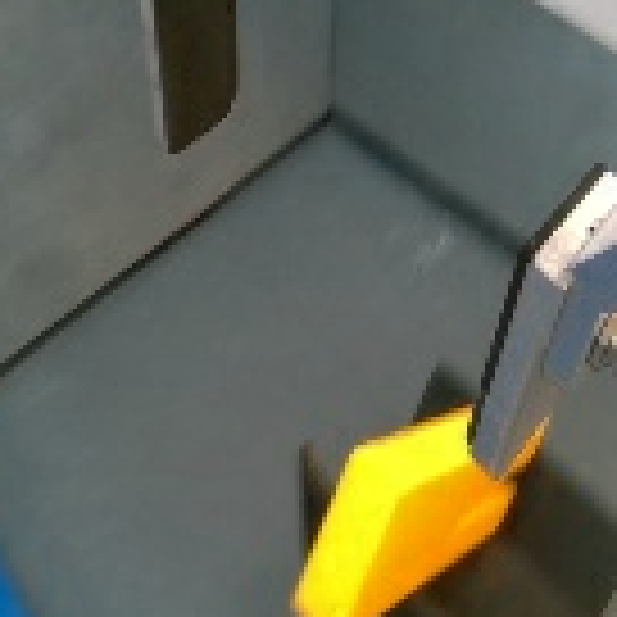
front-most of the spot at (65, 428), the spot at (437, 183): The spot at (65, 428).
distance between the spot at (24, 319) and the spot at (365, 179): 25.2 centimetres.
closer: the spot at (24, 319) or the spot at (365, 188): The spot at (24, 319).
